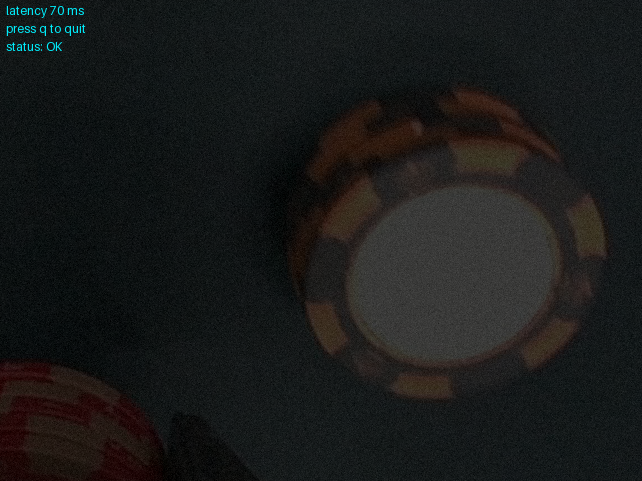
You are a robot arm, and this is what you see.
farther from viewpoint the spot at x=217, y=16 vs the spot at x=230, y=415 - The spot at x=230, y=415
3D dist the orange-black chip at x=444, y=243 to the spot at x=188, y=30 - 46 mm
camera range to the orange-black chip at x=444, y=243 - 137 mm
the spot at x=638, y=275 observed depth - 170 mm
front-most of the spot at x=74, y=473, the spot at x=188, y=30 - The spot at x=74, y=473
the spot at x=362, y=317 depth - 141 mm
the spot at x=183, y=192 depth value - 150 mm
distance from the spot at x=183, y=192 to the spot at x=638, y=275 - 74 mm
